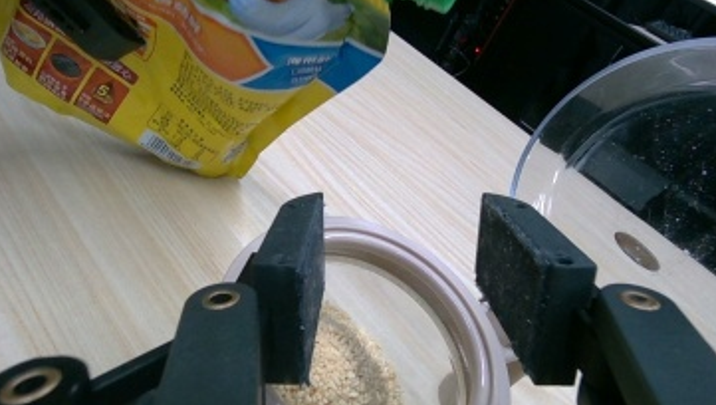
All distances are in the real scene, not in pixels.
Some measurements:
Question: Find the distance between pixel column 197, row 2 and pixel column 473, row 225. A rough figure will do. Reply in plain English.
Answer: Best guess: 0.25 m.

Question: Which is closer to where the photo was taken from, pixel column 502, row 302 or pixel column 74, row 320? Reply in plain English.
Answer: That would be pixel column 502, row 302.

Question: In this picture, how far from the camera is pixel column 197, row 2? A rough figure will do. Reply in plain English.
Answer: 0.15 m from the camera.

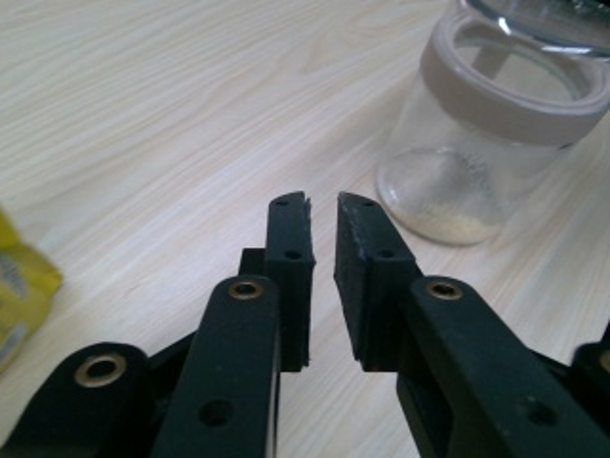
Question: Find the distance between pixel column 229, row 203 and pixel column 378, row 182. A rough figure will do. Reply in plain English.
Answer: Best guess: 0.09 m.

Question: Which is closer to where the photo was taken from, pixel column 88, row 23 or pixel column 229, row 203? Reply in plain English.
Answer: That would be pixel column 229, row 203.

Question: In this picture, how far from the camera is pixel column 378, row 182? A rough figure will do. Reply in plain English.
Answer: 0.25 m from the camera.

